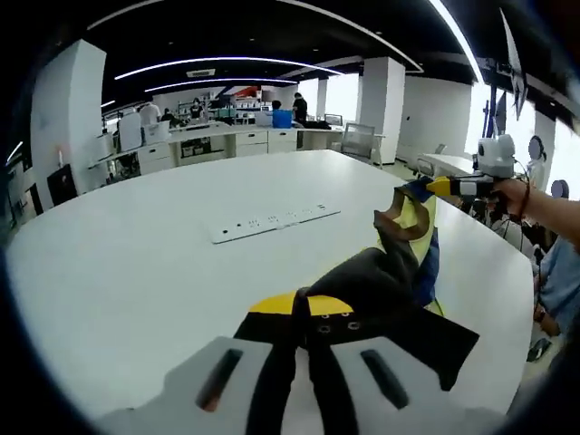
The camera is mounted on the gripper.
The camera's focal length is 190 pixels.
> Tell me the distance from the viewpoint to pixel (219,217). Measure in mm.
396 mm, roughly.
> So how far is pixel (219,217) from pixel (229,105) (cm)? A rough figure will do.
Roughly 563 cm.
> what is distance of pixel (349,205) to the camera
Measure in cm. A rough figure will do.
Its depth is about 48 cm.
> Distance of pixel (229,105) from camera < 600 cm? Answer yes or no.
yes
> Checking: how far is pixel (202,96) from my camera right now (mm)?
4871 mm, roughly.
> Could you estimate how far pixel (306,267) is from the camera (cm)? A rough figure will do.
The camera is 29 cm from pixel (306,267).
